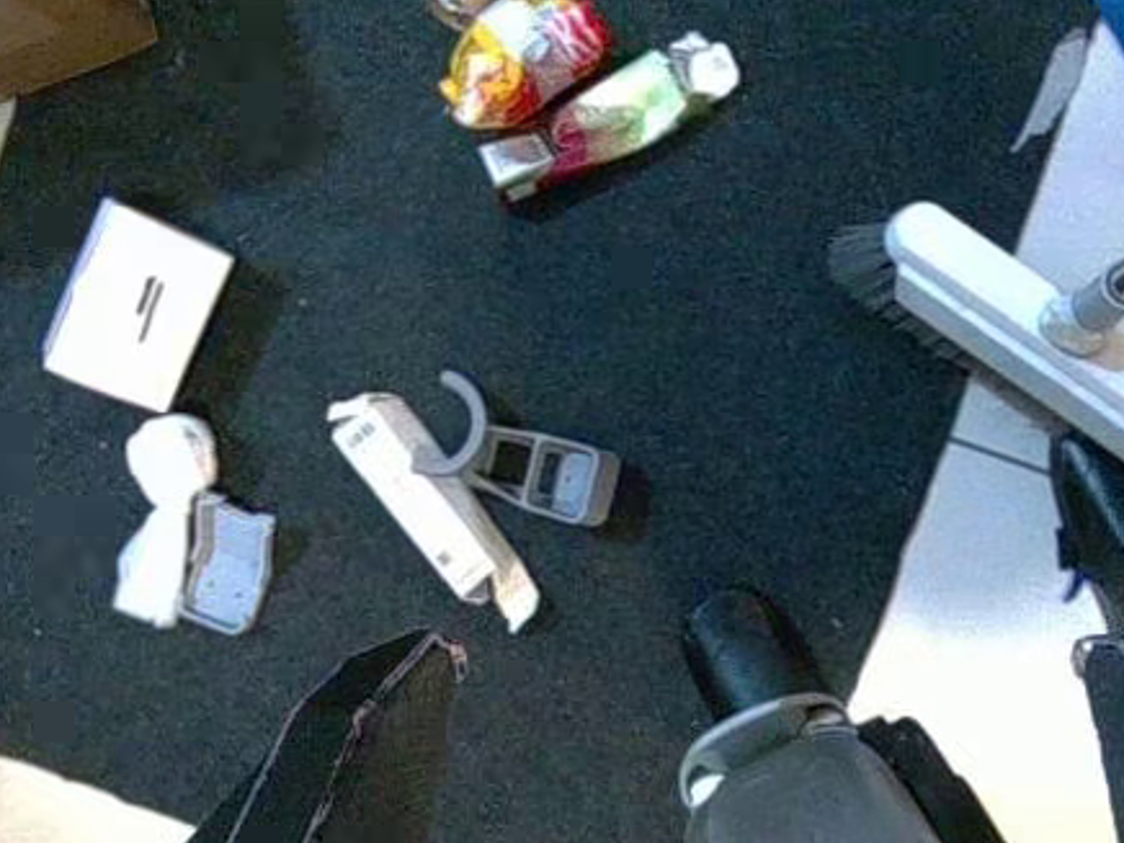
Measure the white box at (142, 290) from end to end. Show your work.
True span ≈ 10.4 cm
Edge pixels: (96, 394), (171, 227)
Span in the image = √((171 - 96)² + (394 - 227)²) = 183 px
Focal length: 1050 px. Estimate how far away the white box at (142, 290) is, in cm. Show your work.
Depth = focal length × true span / span in the image = 1050 × 10.4 / 183 = 59.7 cm
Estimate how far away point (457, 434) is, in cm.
64.4
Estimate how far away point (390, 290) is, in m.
0.639
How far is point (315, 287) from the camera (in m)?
0.640
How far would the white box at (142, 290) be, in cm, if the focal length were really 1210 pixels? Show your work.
Depth = focal length × true span / span in the image = 1210 × 10.4 / 183 = 68.8 cm
